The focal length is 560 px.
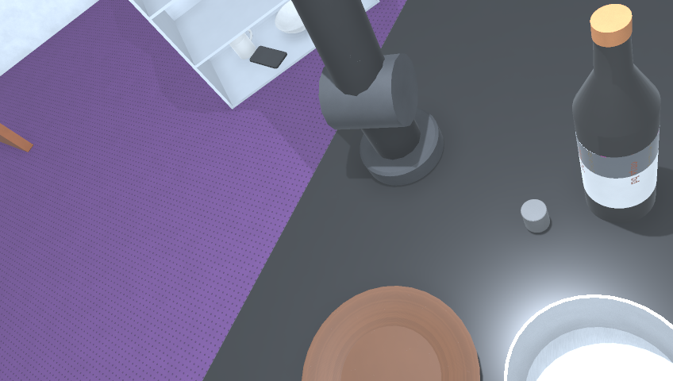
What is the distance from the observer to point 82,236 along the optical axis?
6.957ft

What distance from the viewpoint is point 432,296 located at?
0.70m

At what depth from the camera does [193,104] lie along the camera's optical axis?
87.80 inches

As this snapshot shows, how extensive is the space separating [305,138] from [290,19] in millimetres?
591

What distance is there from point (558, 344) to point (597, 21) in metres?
0.35

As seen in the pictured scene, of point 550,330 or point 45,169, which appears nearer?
point 550,330

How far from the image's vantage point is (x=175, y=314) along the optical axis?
5.737ft

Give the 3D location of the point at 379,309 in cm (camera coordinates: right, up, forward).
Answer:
(5.6, -15.4, 73.1)

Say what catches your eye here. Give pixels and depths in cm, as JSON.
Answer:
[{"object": "cylinder", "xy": [535, 215], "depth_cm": 67.9}, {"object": "bottle", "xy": [617, 124], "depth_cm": 51.4}]

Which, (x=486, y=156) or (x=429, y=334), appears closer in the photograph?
(x=429, y=334)

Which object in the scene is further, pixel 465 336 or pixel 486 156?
pixel 486 156

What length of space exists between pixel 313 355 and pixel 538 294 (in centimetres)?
29.2

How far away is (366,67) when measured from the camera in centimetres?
66.9

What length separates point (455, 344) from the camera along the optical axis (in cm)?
66.6

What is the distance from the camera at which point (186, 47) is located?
6.569ft

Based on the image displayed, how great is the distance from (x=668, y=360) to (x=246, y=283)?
1276 millimetres

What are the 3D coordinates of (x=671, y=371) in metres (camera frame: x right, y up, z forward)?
(0.340, -0.184, 0.571)

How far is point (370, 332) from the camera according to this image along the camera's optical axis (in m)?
0.73
